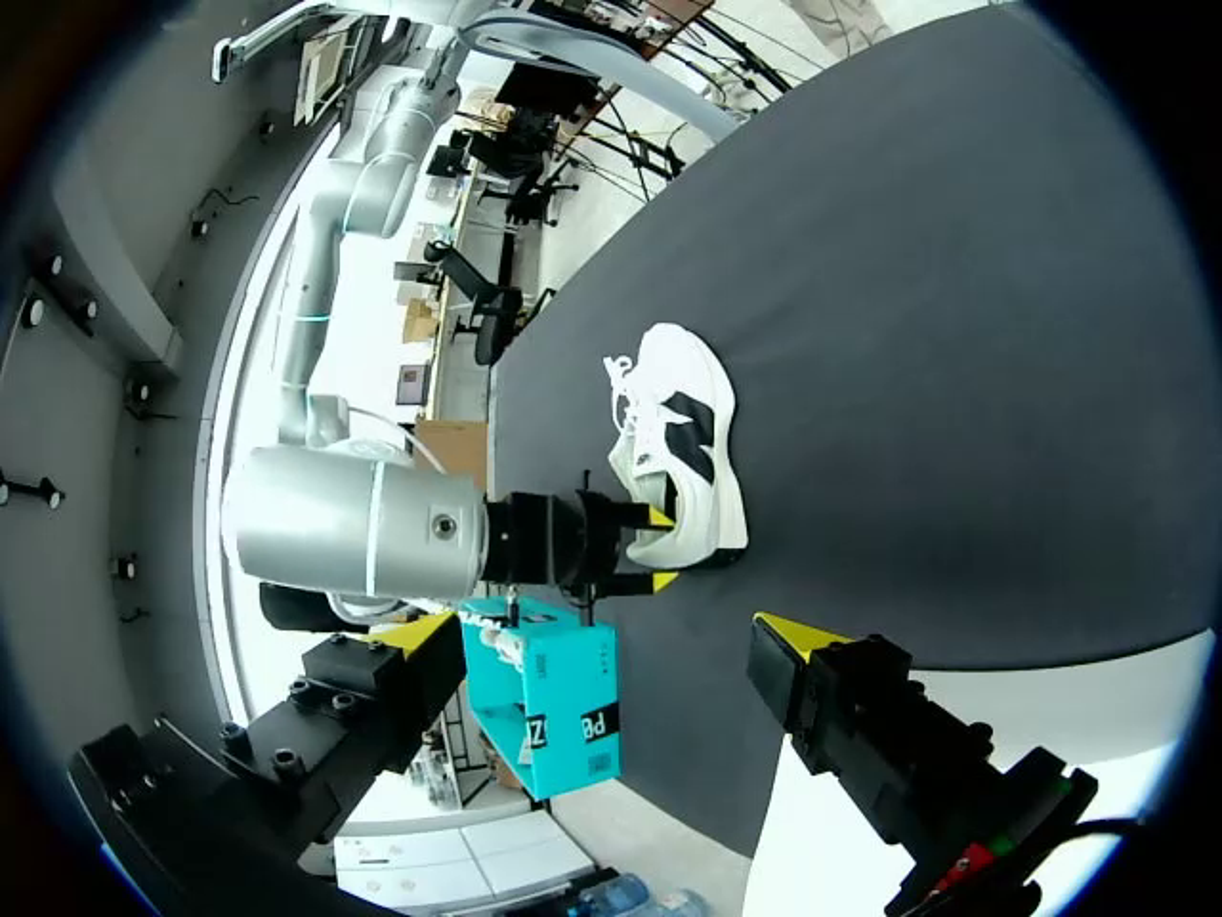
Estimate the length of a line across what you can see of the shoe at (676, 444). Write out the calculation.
True span ~ 12.6 cm
Edge pixels: (612, 451), (728, 440)
Span in the image = sqrt((728 - 612)**2 + (451 - 440)**2) = 117 px
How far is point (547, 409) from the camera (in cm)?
84.9
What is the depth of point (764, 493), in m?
0.389
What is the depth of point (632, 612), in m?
0.558
